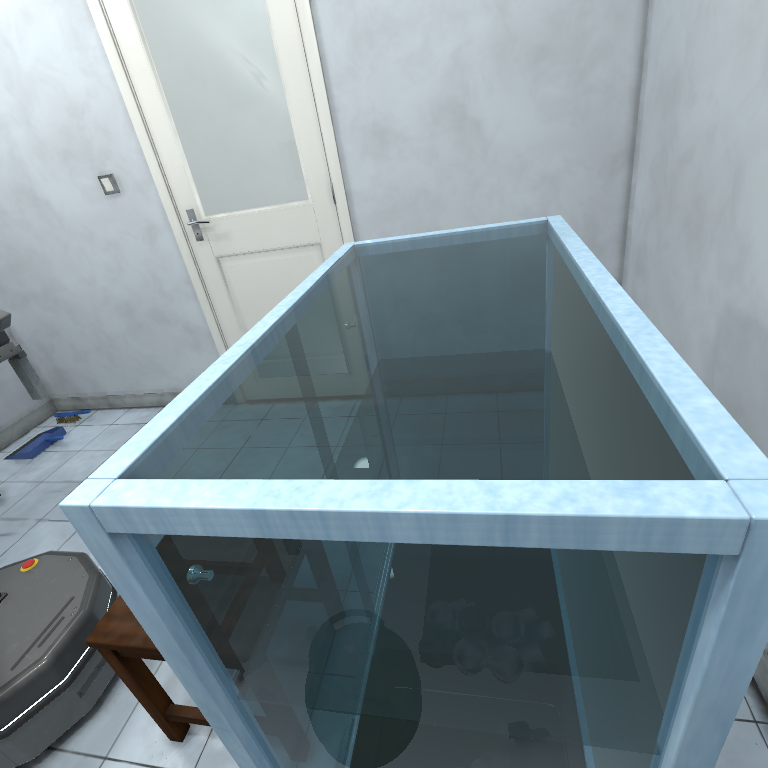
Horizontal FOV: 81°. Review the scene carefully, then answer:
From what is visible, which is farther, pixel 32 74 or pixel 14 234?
pixel 14 234

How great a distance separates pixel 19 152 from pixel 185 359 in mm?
1222

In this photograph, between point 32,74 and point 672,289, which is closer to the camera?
point 672,289

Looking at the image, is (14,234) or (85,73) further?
(14,234)

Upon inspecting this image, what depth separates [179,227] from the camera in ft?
7.123

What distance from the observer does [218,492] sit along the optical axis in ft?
1.170

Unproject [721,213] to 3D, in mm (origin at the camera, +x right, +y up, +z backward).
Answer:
(829, 419, -1096)

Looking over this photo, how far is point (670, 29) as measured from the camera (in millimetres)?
1330

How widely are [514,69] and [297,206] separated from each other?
1018mm

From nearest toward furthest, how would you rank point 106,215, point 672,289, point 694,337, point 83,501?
point 83,501
point 694,337
point 672,289
point 106,215

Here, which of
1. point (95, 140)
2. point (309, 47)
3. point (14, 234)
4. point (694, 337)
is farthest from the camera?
point (14, 234)

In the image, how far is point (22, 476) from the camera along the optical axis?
232.8 cm

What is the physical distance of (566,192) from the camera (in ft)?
5.924

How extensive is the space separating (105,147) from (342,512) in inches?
96.20

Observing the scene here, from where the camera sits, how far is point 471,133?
176.3 cm

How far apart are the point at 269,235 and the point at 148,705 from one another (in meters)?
1.815

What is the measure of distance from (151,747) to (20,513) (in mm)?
1470

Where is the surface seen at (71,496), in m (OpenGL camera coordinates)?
(-0.269, -0.097, -0.384)

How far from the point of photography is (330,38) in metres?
1.692

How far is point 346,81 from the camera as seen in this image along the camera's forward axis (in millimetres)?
1752

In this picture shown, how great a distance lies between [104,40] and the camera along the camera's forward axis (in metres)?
1.821

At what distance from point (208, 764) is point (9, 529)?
1.545 m

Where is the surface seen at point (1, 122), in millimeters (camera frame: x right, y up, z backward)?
(-1786, 1221, -2084)
